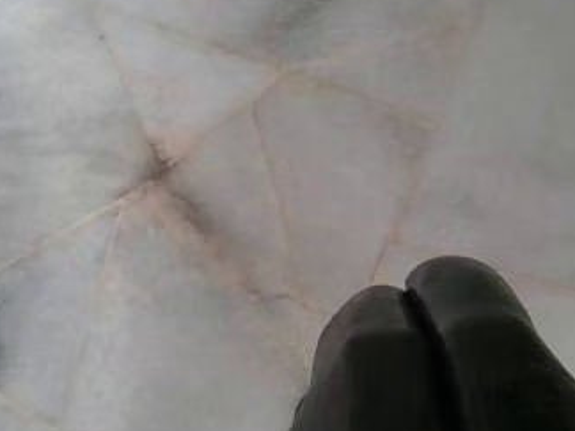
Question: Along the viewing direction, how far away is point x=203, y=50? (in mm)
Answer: 661 millimetres

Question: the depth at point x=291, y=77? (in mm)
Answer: 648 millimetres

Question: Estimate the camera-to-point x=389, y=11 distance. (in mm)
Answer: 640 millimetres

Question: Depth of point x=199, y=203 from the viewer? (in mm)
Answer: 653 millimetres

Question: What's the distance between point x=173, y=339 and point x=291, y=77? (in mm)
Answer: 257 millimetres

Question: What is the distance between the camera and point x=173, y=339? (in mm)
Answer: 646 millimetres

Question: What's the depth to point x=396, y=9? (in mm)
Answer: 640 millimetres

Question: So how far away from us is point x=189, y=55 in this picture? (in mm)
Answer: 663 millimetres

